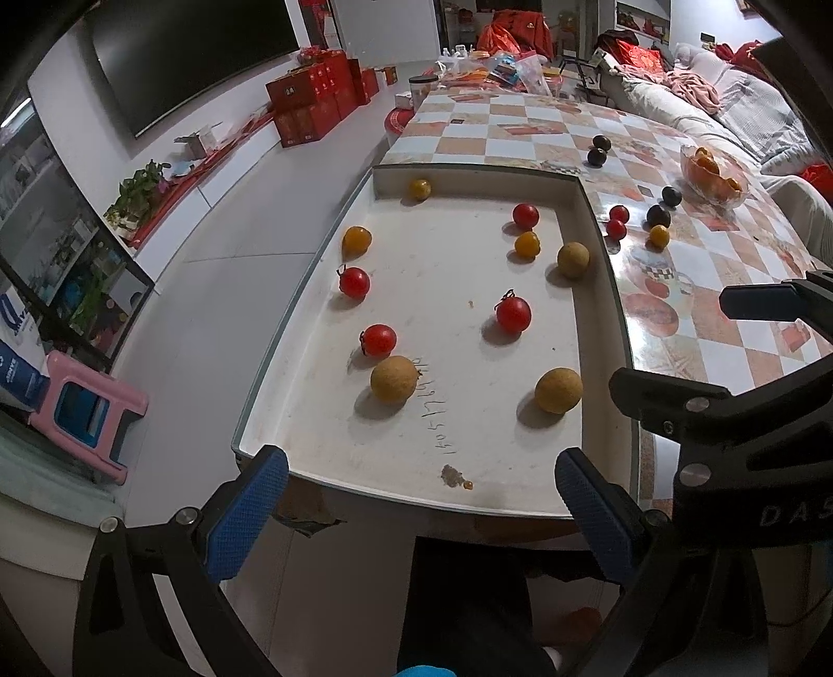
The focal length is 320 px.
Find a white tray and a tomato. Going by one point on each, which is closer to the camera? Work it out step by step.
White tray: at (441, 262), depth ≈ 24.3 cm
Tomato: at (513, 311), depth ≈ 18.9 cm
Compare the depths: 18.9 < 24.3
Closer: tomato
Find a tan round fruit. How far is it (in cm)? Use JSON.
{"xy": [559, 389], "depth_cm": 15.8}
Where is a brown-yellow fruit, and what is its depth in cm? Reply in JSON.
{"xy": [573, 257], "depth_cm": 20.7}
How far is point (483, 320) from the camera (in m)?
0.211
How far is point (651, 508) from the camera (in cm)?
13.5
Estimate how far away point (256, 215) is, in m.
1.354
